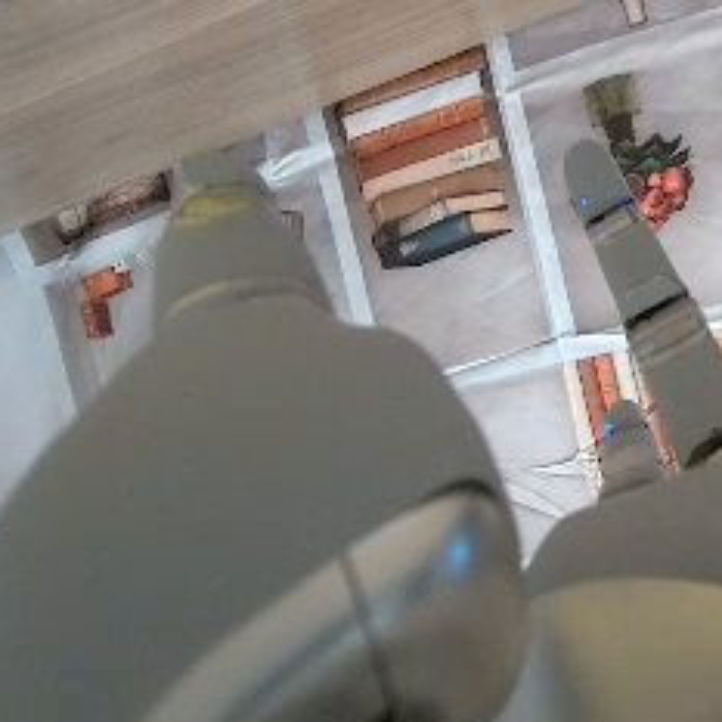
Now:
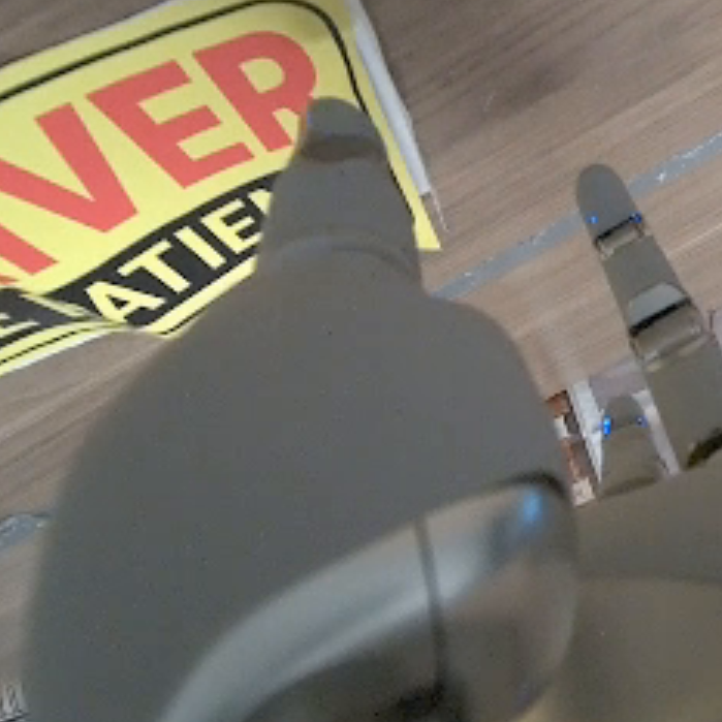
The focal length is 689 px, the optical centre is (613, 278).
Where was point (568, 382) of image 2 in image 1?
[483, 33]
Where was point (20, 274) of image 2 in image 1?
out of view
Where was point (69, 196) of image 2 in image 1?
out of view
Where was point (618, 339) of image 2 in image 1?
out of view
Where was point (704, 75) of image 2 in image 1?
out of view
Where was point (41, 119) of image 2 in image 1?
out of view
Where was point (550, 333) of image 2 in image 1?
out of view
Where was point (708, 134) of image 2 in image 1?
out of view
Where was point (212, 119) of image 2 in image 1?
out of view
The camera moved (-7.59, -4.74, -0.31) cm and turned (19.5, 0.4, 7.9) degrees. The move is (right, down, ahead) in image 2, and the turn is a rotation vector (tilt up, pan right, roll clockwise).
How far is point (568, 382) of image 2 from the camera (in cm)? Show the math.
Match in image 1: (483, 33)
Lens distortion: small, but non-square pixels can throw off triangulation
Depth by eye ≈ 54.4 cm
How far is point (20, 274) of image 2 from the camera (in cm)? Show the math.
Match in image 1: out of view, so can't triangulate
Depth by eye ≈ 18.2 cm
